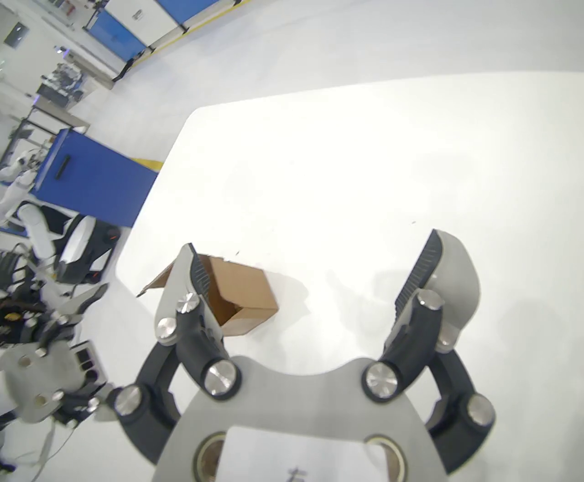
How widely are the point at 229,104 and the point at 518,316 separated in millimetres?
761

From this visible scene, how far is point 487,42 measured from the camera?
102.1 centimetres

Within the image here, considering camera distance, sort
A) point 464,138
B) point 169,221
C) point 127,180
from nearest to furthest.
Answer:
point 464,138 → point 169,221 → point 127,180

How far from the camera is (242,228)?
443 mm

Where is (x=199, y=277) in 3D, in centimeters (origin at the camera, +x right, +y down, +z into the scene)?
(-4.7, 2.2, 10.3)

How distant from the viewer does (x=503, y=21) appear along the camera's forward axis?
3.320ft

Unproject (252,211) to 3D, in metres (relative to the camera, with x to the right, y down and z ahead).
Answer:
(-0.091, -0.042, 0.445)

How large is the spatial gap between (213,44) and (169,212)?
134.60 inches

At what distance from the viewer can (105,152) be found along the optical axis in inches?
46.00

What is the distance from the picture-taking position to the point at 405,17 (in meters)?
1.341

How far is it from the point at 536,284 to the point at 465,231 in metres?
0.086

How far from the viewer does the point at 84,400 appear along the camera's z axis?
0.181m

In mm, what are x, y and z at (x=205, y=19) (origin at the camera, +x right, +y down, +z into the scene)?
(-1596, -3602, 3430)

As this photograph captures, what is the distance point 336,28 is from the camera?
64.73 inches

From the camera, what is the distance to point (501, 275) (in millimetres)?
234

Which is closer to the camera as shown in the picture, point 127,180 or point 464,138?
point 464,138

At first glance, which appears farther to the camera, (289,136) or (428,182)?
(289,136)

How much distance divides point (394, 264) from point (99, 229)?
2.747 meters

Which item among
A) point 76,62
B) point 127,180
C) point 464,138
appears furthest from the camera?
point 76,62

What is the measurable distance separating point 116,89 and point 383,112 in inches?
284.97

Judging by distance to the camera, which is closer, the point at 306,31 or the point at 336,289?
the point at 336,289

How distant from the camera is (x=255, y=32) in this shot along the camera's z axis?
2312 mm

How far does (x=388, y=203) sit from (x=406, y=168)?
0.060 m
